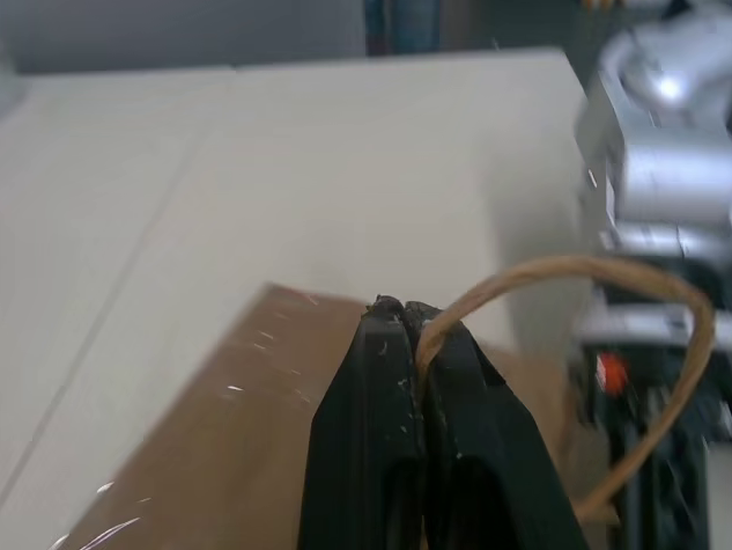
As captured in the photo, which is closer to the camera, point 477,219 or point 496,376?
point 496,376

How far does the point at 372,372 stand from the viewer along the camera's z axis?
0.215 feet

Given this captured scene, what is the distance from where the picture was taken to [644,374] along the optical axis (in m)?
0.143

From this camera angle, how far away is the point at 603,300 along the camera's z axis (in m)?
0.159

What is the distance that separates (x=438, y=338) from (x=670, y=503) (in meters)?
0.100

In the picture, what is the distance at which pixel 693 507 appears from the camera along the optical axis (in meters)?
0.119

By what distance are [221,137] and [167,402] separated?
0.276 metres

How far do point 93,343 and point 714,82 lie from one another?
0.353 m

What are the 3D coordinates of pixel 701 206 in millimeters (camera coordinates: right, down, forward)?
(118, -24, 158)

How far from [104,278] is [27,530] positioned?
0.167 meters

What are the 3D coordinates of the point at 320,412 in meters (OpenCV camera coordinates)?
(-0.007, 0.020, 0.066)

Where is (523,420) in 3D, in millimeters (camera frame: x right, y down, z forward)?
(21, 20, 62)

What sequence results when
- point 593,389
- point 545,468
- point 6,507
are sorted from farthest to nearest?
1. point 6,507
2. point 593,389
3. point 545,468

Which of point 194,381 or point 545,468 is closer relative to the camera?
point 545,468

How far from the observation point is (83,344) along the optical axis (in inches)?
11.49

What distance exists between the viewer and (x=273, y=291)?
299mm

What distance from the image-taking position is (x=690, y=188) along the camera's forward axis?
0.158 m

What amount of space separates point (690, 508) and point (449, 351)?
103 mm

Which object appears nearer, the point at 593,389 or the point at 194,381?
the point at 593,389

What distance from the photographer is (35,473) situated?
0.238 meters

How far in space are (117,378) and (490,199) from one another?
0.281 m

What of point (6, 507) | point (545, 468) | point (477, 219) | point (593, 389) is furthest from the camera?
point (477, 219)

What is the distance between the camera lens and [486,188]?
0.352m
